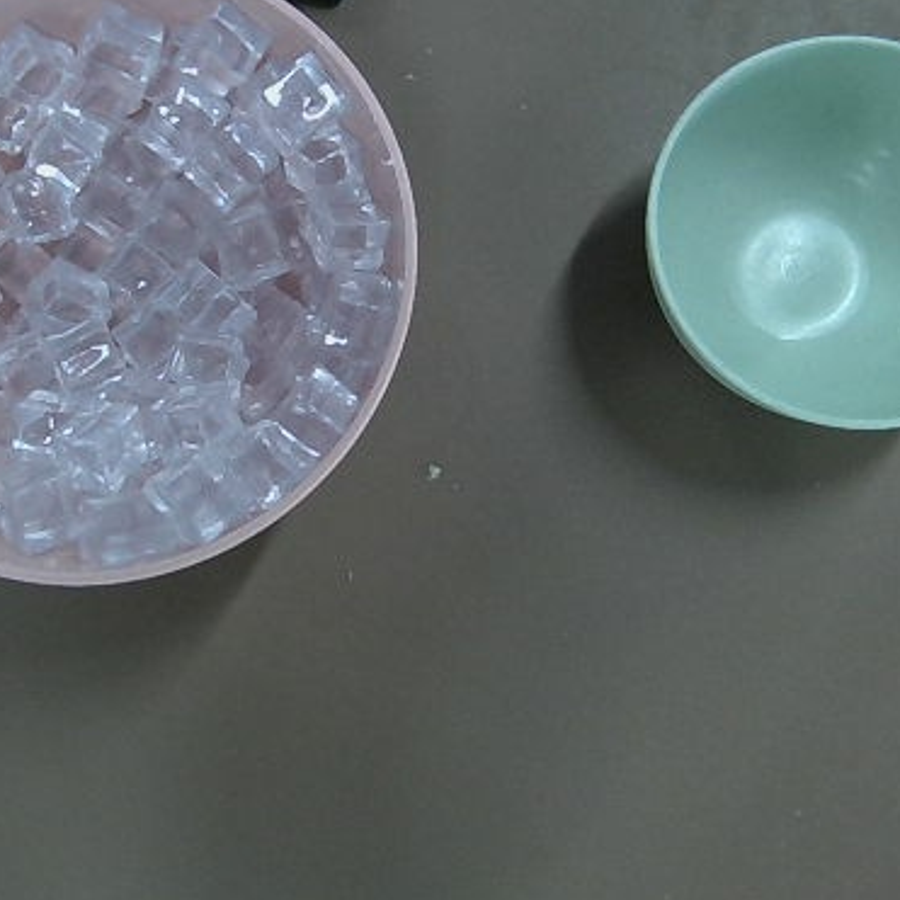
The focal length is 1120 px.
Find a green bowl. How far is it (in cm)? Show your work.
Location: (855, 221)
Edges: (853, 37), (853, 428)
Size in pixels = 428 - 37 = 391 px
True size ~ 13.3 cm
Distance from the camera = focal length * true size / size in pixels = 1120 * 13.3 / 391 = 38.1 cm
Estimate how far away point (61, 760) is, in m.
0.408
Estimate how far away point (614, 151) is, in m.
0.436
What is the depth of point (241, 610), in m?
0.414
